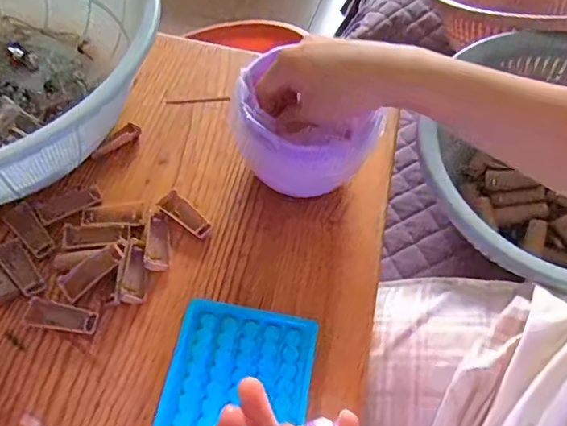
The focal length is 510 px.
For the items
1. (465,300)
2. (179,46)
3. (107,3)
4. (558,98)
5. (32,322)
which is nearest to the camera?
(558,98)

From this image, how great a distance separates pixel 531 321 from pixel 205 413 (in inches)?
9.43

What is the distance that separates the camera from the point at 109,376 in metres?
0.352

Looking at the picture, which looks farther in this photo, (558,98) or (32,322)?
(32,322)

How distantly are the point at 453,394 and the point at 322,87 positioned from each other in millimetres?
242

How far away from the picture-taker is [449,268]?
0.531 m

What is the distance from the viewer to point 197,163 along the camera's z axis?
45.2cm

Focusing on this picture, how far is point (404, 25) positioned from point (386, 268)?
0.407 meters

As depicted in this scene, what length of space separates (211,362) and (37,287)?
0.141 meters

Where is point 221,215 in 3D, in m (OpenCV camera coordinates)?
(-0.051, 0.002, 0.423)

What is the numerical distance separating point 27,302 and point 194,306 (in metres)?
0.120

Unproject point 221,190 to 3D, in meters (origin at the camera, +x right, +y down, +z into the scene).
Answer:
(-0.053, -0.019, 0.436)

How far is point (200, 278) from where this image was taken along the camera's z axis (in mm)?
394

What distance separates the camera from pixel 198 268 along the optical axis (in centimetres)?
39.8

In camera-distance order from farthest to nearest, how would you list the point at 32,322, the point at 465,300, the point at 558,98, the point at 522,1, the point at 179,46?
1. the point at 522,1
2. the point at 179,46
3. the point at 465,300
4. the point at 32,322
5. the point at 558,98

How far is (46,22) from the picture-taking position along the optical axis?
0.518 metres

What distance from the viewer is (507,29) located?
1.766 feet

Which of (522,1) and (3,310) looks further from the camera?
(522,1)

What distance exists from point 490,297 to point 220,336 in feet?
0.740

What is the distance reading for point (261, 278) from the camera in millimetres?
398

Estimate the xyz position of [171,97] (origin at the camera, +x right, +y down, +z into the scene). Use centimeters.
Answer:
(-10.8, -11.2, 48.9)

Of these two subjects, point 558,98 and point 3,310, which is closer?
point 558,98

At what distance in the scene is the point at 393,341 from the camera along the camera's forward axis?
38.9 centimetres
